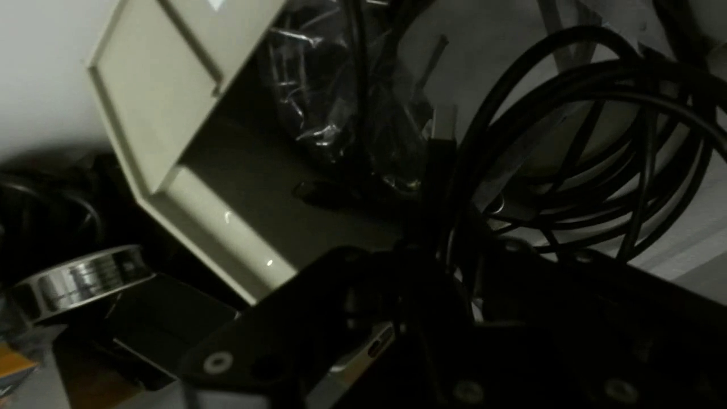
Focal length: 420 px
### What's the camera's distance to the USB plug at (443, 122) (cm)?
around 15.8 cm

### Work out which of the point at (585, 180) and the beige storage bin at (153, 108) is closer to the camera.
the beige storage bin at (153, 108)

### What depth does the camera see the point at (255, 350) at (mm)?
around 84 mm

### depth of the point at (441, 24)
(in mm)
around 209 mm

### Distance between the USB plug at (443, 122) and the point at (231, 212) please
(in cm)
around 8.5 cm

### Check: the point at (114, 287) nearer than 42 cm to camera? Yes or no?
yes

